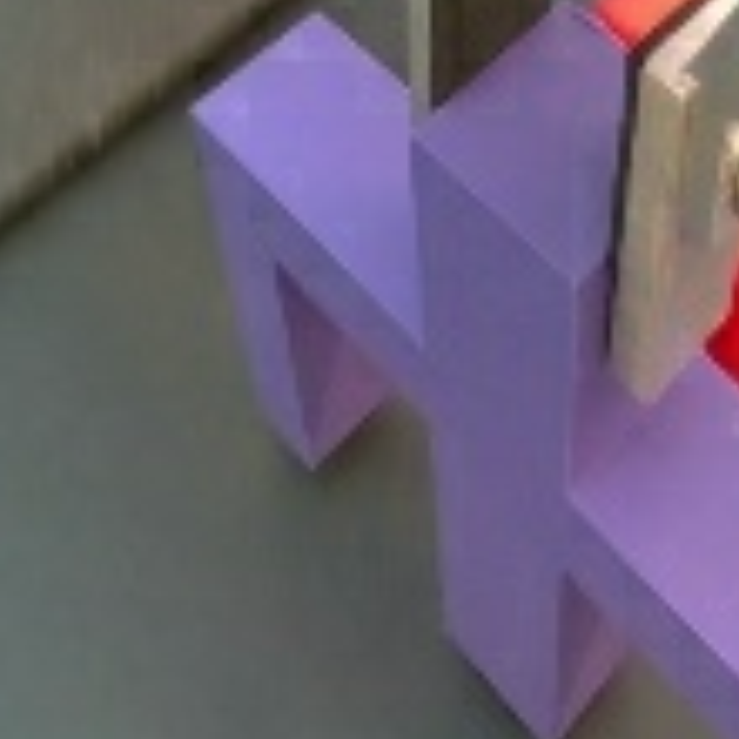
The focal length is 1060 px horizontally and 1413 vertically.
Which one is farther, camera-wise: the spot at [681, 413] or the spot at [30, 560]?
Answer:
spot at [30, 560]
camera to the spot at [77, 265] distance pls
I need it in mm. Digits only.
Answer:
293
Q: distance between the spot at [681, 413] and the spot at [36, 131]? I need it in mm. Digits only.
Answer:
198
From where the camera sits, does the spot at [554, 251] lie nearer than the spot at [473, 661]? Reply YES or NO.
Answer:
YES
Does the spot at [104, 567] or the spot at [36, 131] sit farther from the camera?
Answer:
spot at [36, 131]
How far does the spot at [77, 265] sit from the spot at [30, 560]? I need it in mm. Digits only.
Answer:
70
